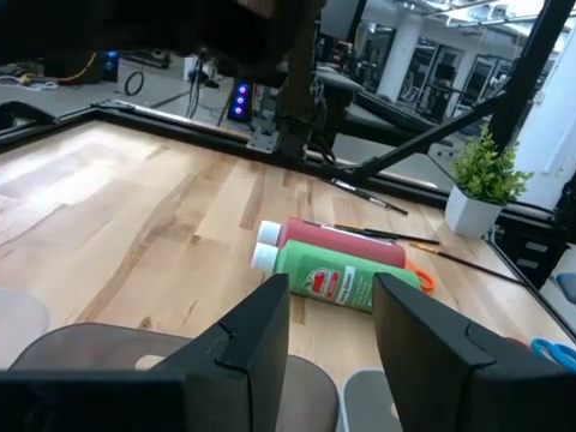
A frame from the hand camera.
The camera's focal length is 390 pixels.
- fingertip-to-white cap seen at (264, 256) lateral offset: left: 0.04m
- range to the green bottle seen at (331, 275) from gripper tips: 0.26m
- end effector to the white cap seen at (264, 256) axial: 0.24m
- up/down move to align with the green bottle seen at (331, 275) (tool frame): down: 0.12m
